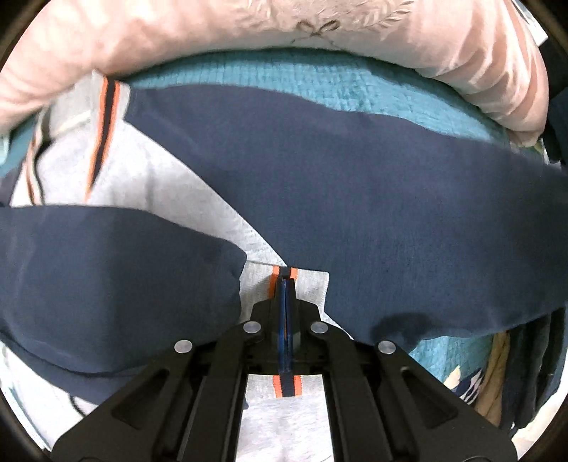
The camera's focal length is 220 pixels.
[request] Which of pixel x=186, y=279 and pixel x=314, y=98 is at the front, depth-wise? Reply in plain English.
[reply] Pixel x=186, y=279.
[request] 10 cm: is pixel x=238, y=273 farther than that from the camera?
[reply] Yep
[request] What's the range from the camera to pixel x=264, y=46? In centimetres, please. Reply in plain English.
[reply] 14.0 cm or so.
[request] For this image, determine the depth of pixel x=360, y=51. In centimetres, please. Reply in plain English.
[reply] About 14.3 cm from the camera.
